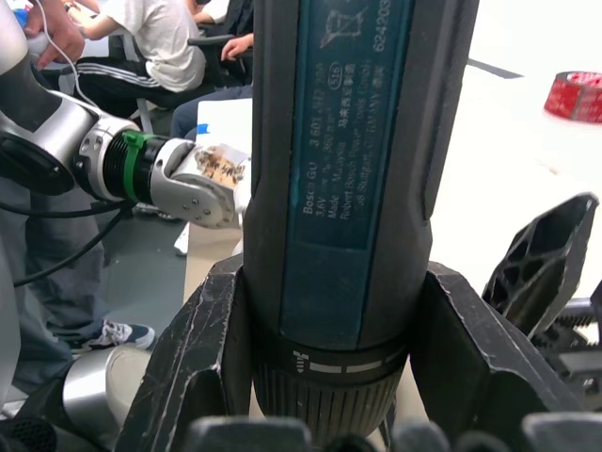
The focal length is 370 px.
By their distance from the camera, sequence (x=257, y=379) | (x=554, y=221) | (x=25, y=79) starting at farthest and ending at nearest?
(x=25, y=79) → (x=554, y=221) → (x=257, y=379)

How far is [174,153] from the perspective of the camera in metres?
0.270

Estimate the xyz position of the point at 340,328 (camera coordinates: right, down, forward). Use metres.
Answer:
(0.007, 0.019, 0.068)

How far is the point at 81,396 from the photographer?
0.296m

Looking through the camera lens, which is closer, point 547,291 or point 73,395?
point 547,291

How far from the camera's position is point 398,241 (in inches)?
2.46

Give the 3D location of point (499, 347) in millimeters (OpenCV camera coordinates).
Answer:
(32, 20, 59)

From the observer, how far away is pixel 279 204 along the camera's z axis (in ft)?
0.205

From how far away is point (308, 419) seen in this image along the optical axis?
8.1 centimetres

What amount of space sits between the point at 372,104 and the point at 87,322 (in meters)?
1.120

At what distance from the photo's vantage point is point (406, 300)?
0.070m

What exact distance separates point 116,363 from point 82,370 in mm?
27

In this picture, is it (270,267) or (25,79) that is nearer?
(270,267)

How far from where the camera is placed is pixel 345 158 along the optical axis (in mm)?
58

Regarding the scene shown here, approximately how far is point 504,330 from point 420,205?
0.083 ft

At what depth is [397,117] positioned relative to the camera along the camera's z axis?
56 millimetres

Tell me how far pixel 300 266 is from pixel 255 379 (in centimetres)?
3.9

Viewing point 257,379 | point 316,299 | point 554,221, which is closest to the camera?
point 316,299

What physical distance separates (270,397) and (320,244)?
0.045 m

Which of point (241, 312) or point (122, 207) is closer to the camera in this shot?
point (241, 312)

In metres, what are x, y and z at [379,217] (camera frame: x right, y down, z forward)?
(0.013, -0.001, 0.060)

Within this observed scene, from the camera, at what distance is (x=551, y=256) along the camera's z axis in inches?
4.34

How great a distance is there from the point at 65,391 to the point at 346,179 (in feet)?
1.137
